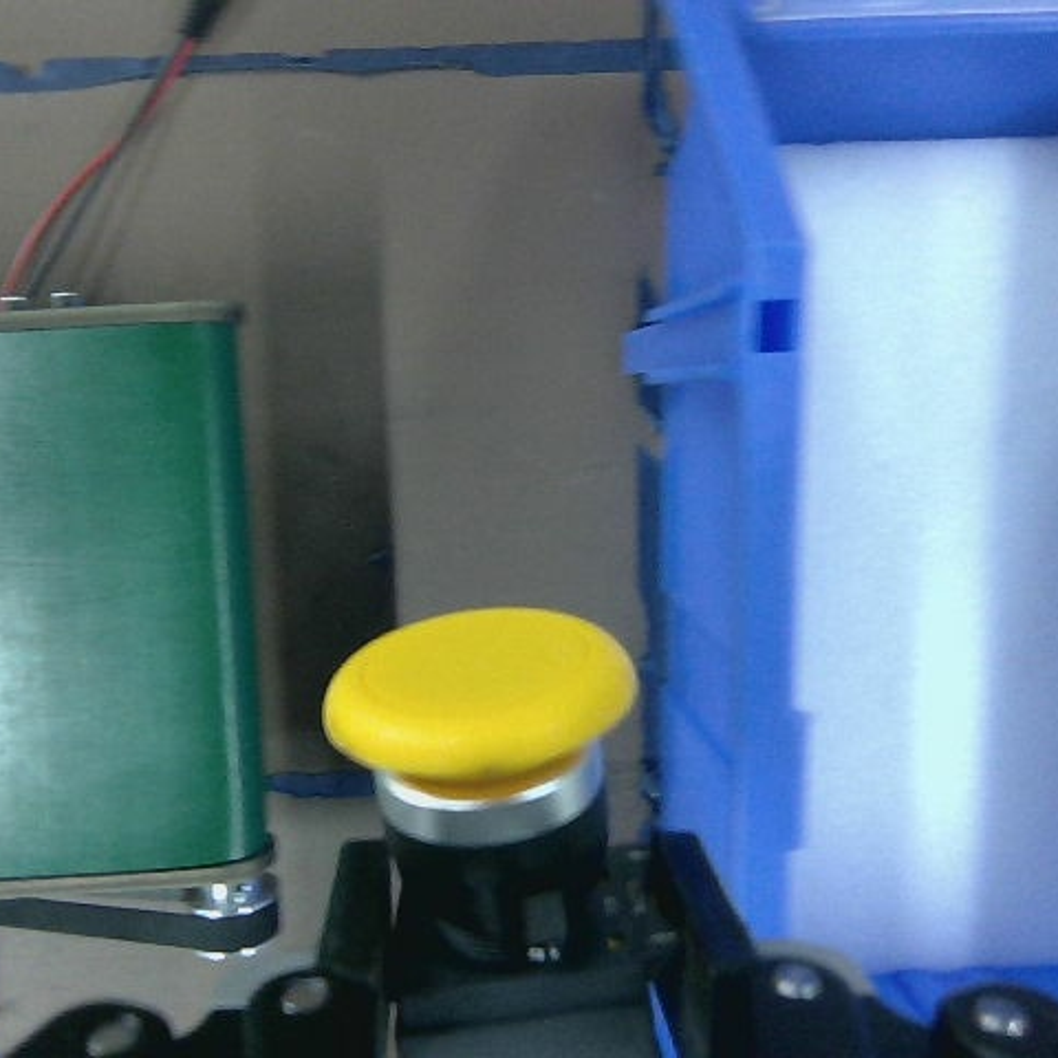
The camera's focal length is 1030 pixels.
From the image, the width of the yellow button is estimated at 4.3 cm.
